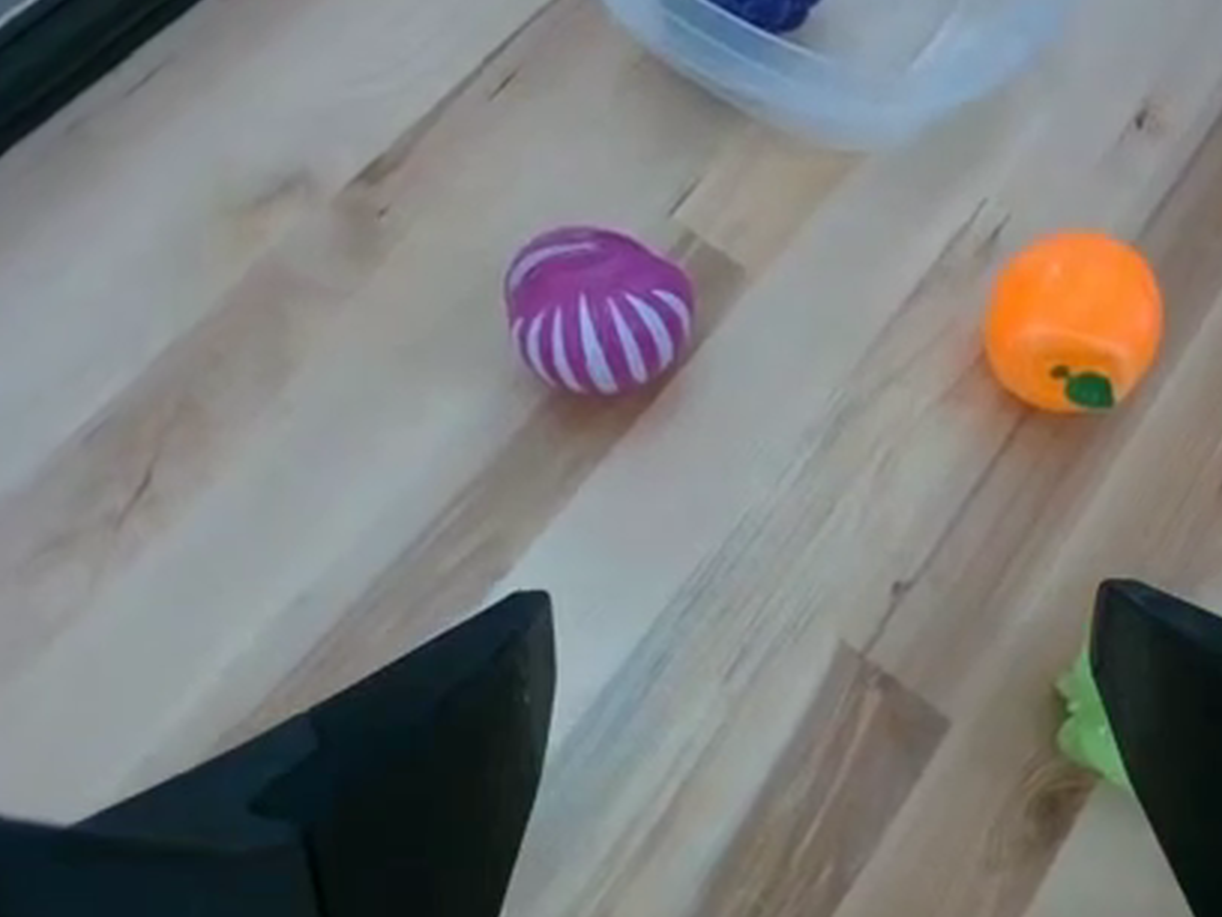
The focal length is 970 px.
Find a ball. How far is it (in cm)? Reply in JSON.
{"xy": [597, 298], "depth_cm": 27.0}
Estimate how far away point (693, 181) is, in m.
0.340
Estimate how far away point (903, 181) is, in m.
0.348
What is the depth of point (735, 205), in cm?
33.8
